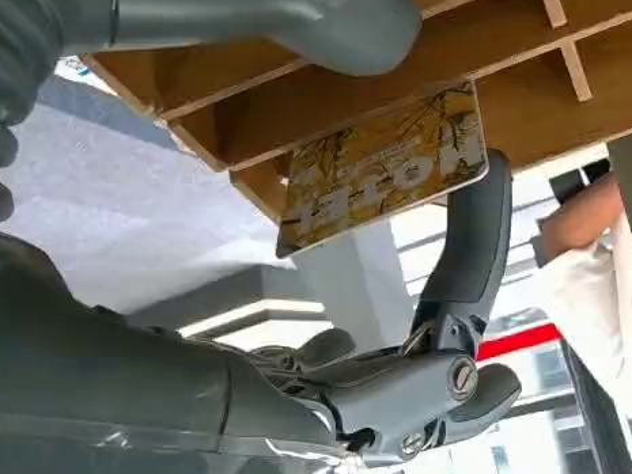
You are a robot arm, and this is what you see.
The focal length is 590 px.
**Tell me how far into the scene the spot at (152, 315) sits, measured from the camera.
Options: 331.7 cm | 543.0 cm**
331.7 cm

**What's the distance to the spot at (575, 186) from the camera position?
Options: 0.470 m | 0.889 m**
0.889 m

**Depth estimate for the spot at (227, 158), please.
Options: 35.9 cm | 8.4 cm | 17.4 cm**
17.4 cm

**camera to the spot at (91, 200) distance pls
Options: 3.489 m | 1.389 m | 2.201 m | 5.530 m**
2.201 m

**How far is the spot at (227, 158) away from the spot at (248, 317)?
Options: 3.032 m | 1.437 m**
3.032 m

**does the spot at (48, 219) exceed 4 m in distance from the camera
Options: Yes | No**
No

